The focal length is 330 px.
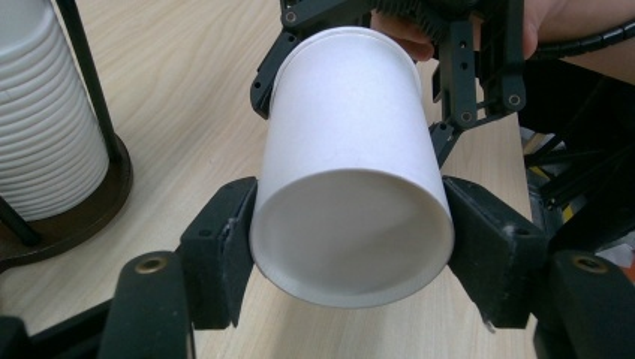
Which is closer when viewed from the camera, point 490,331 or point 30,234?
point 30,234

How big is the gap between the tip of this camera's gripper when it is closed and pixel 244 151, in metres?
0.166

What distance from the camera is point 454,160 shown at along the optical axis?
0.328 meters

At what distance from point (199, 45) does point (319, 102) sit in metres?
0.288

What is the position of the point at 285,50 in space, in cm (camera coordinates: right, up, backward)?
(-1.5, 6.1, -15.3)

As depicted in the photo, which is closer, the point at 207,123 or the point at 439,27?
the point at 439,27

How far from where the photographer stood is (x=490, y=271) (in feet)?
0.240

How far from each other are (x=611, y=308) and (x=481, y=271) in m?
0.025

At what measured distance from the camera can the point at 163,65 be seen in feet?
0.971

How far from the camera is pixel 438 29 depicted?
15.2 centimetres

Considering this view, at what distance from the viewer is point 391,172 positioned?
0.073 metres

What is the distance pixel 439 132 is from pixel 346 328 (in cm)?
13.1

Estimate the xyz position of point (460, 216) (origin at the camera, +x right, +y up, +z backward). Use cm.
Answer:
(3.7, -1.0, -8.5)

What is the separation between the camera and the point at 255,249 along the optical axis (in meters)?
0.085

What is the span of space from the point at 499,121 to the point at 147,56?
1.305 ft

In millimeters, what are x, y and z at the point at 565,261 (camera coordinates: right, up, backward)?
(49, -16, -64)

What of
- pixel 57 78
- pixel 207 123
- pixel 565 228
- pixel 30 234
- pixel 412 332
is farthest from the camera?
pixel 565 228

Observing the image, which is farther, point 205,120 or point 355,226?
point 205,120

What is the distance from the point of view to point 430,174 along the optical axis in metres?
0.081

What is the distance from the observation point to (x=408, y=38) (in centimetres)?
17.8

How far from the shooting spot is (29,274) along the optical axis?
17.4 cm

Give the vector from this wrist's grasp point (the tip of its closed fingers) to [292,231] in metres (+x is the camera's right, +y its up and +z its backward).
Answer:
(-0.016, -0.006, 0.030)

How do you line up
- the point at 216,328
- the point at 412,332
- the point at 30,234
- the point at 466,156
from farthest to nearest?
the point at 466,156 → the point at 412,332 → the point at 30,234 → the point at 216,328

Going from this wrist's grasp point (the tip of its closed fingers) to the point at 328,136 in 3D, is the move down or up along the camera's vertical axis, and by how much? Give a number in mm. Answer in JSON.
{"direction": "up", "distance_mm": 18}

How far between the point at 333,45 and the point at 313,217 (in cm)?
6.4

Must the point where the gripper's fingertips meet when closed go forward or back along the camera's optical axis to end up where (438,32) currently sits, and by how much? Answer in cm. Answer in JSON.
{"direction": "forward", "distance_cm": 3.9}
